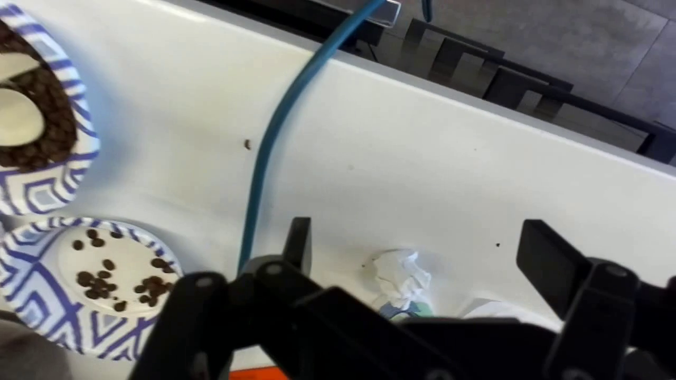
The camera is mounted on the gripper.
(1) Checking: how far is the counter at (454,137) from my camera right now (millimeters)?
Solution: Close to 276 millimeters.
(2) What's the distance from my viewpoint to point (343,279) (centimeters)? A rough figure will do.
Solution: Somewhere near 34 centimeters.
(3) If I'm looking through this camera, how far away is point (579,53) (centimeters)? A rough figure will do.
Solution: Close to 104 centimeters.
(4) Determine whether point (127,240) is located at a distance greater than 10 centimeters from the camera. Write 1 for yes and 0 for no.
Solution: 1
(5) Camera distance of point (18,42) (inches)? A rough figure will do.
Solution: Looks like 9 inches.
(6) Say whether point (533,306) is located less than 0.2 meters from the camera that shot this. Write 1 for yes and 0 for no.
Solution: 0
